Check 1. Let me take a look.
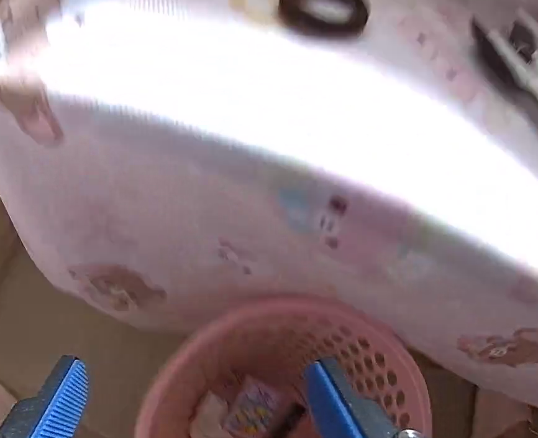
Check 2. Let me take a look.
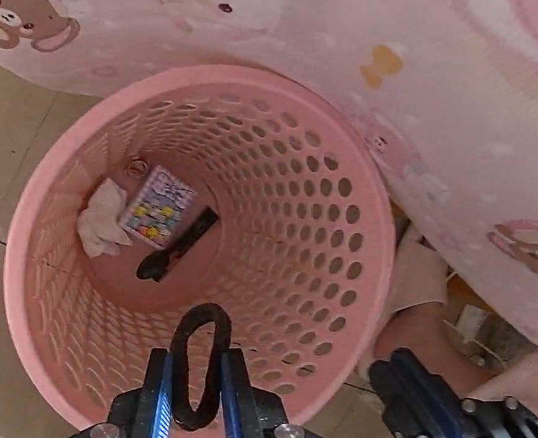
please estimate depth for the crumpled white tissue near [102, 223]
approximately 357 mm
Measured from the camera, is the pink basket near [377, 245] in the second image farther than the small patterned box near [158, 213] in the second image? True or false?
false
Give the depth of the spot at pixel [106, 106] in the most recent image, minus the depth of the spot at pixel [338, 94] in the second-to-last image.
49 mm
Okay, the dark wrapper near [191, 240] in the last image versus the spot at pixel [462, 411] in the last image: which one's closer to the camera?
the spot at pixel [462, 411] in the last image
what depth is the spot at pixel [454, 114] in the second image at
approximately 110 mm
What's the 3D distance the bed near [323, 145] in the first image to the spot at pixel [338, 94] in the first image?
approximately 24 mm
